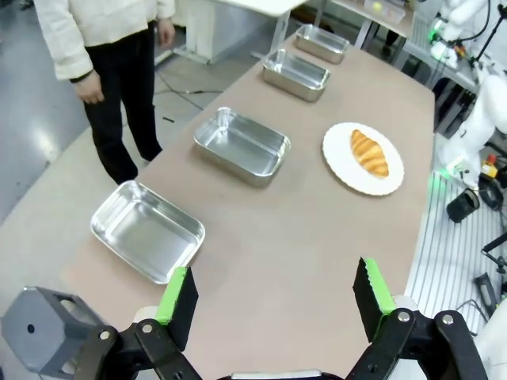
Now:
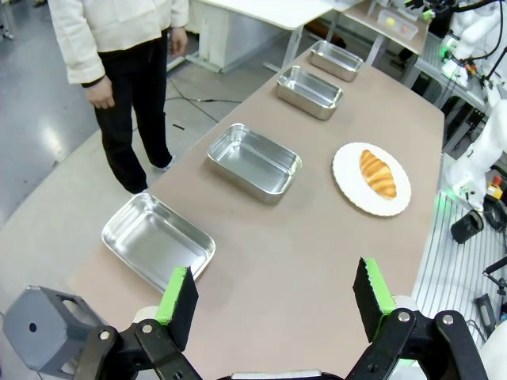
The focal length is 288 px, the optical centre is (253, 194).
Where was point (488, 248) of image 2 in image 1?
[485, 226]
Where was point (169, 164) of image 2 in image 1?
[158, 154]
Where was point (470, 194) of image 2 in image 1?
[465, 173]
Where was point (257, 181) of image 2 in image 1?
[245, 164]
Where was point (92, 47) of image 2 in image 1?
[79, 41]
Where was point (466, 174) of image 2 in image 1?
[459, 153]
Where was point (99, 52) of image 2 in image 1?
[86, 47]
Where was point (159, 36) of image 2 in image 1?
[146, 27]
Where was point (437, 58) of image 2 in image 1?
[426, 40]
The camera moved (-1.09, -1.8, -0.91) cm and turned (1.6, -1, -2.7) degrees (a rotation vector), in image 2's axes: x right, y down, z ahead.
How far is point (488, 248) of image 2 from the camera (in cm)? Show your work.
Same point in image 1: (485, 226)
Lens distortion: too large to triangulate
Estimated depth ≈ 82.7 cm
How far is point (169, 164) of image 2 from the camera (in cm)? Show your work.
Same point in image 1: (158, 154)
Lens distortion: small
Without the rotation = (158, 154) rotated by (-1.6, 1, 2.7) degrees = (166, 158)
Parallax in y = 158 - 164 = -6 px, too small to triangulate
Estimated depth ≈ 166.8 cm
